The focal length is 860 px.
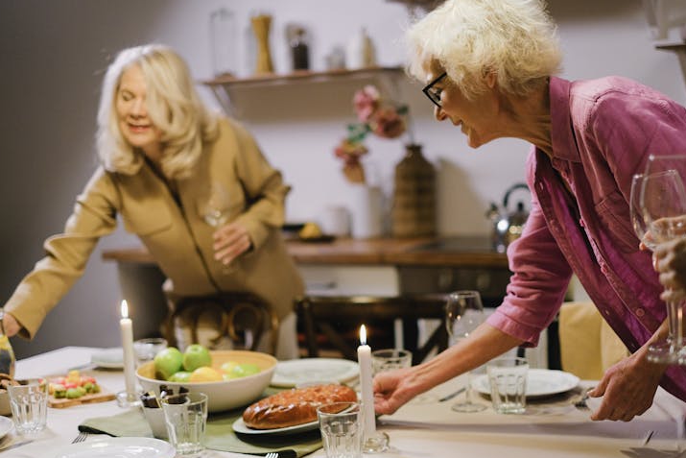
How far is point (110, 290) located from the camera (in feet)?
15.4

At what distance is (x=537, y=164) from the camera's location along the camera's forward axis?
1634 mm

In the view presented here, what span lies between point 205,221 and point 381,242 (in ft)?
4.33

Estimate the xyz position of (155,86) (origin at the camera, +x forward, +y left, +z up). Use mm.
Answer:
(2555, 552, 419)

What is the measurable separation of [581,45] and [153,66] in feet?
6.09

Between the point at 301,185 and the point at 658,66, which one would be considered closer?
the point at 658,66

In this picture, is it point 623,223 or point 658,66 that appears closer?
point 623,223

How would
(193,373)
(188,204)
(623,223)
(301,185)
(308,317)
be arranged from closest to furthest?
(623,223) < (193,373) < (308,317) < (188,204) < (301,185)

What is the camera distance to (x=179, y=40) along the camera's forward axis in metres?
4.37

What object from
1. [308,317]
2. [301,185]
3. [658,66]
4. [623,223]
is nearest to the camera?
[623,223]

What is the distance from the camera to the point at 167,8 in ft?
14.4

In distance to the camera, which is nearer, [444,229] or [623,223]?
[623,223]

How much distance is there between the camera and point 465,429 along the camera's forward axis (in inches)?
61.3

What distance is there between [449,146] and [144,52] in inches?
65.8

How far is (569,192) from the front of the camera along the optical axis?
5.31 ft

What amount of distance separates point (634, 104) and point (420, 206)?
2.51 meters

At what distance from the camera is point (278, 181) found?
287cm

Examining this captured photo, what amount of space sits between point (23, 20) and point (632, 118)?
13.8 feet

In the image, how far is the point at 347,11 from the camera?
13.0ft

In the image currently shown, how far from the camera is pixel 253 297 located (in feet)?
8.69

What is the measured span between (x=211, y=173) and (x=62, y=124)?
7.58 feet

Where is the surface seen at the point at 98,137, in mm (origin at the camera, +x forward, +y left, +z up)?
(2655, 750, 280)

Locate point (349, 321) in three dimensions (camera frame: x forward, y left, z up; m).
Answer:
(2.27, -0.02, -0.24)
